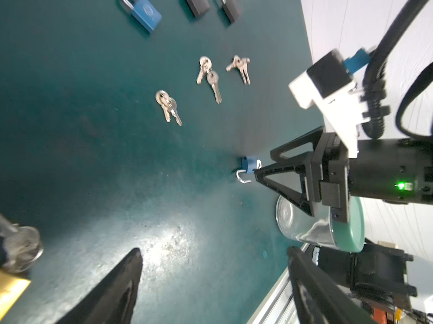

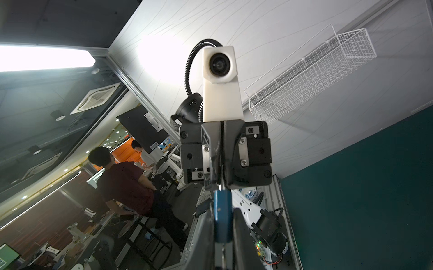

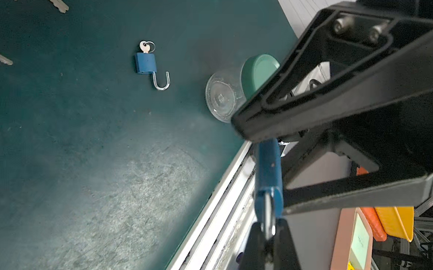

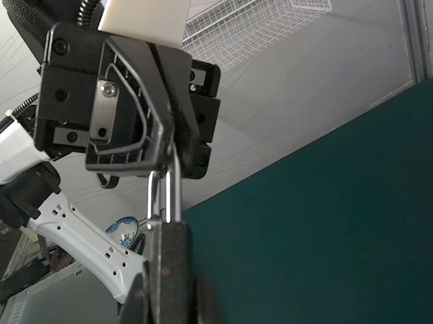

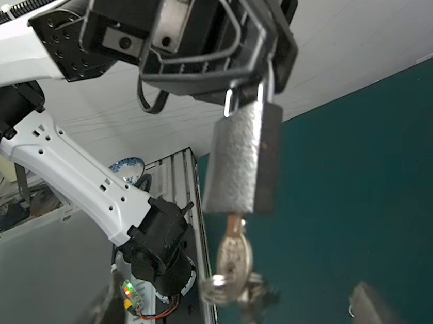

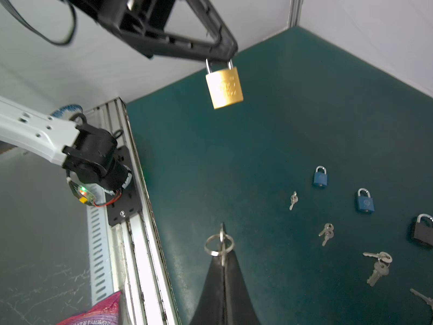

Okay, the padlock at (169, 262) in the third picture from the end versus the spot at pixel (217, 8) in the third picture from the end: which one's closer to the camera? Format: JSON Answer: {"answer": "padlock at (169, 262) in the third picture from the end"}
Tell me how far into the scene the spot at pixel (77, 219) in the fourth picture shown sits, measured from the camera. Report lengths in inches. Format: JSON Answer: {"answer_in": 18}
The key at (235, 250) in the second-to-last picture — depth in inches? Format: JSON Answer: {"answer_in": 4}
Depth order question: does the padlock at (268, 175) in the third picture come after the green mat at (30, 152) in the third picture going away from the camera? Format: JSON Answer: {"answer": false}
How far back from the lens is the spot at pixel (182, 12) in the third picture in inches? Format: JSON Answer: {"answer_in": 16}
